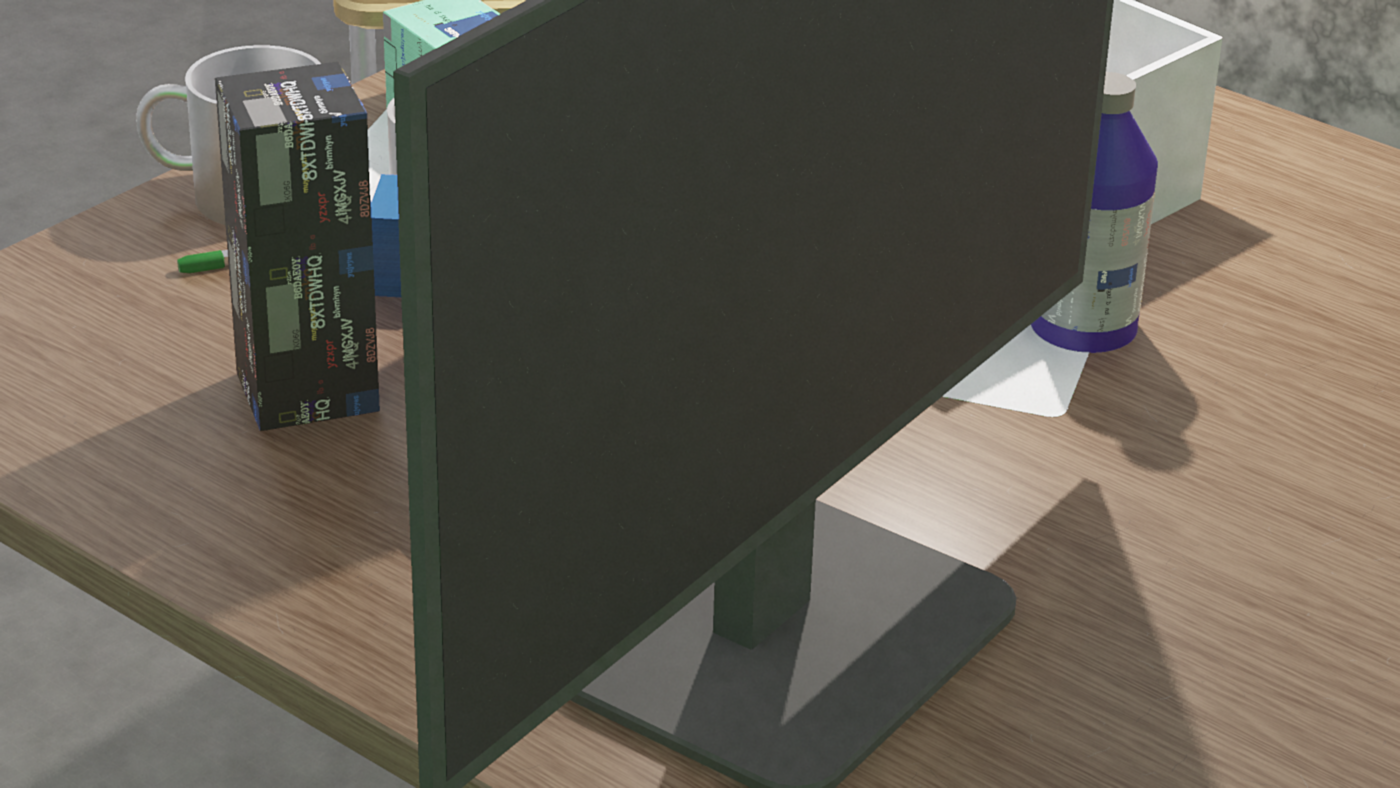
> distance from the spot at pixel (546, 492) to the spot at pixel (1249, 378) (meters)?
0.64
> I want to know how far the monitor located at (714, 354) is from the box located at (299, 243). I need it in meters.
0.37
> How far is the plug located at (203, 261) from where the picture was taken (meters)?
1.84
> Find the distance between the monitor located at (714, 354) and the camera. I need it in meters.
1.35
> how far behind the spot at pixel (546, 492), depth-wise, is the box located at (299, 243) (meters)?
0.36
> Q: distance between the plug located at (203, 261) and the spot at pixel (1051, 564) (meters)?
0.59
> Given the spot at pixel (107, 715) and the spot at pixel (299, 514), return the one closer to the camera.
spot at pixel (299, 514)
